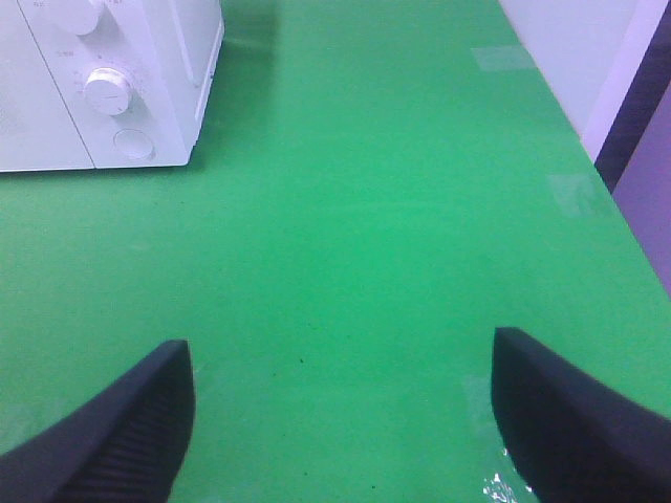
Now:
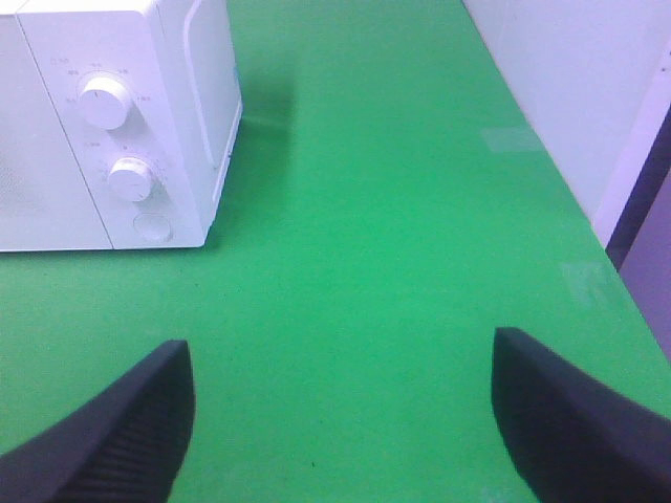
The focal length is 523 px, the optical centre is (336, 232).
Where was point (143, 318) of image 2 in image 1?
[129, 235]
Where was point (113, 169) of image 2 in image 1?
[89, 80]
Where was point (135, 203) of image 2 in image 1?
[114, 118]
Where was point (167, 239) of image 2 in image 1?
[149, 157]
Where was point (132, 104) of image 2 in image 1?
[104, 6]
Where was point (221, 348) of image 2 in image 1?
[209, 262]
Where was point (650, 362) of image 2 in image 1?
[633, 266]
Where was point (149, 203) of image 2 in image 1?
[128, 118]
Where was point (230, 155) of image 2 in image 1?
[212, 76]
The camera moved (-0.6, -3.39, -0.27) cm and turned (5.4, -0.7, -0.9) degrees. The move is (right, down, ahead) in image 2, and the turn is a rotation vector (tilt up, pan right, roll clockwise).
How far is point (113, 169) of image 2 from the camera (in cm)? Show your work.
Same point in image 1: (89, 80)
Lens distortion: small
Corrected for the turn = (89, 80) rotated by (-5.4, 0.7, 0.9) degrees = (104, 129)
Disparity in y = 129 - 169 = -40 px
Pixels from centre = 129 - 232 = -103 px
Depth = (focal length × move down - pixels from centre × move ahead) / disparity = (523 × (-3.39) - (-103) × (-0.27)) / (-40) = (-1772.97 - 27.81) / (-40) = -1800.78 / (-40) = 45.0 cm
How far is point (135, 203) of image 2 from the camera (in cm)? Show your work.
Same point in image 1: (114, 118)
Lens distortion: small
Corrected for the turn = (114, 118) rotated by (-5.4, 0.7, 0.9) degrees = (126, 166)
Disparity in y = 166 - 203 = -37 px
Pixels from centre = 166 - 232 = -66 px
Depth = (focal length × move down - pixels from centre × move ahead) / disparity = (523 × (-3.39) - (-66) × (-0.27)) / (-37) = (-1772.97 - 17.82) / (-37) = -1790.79 / (-37) = 48.4 cm
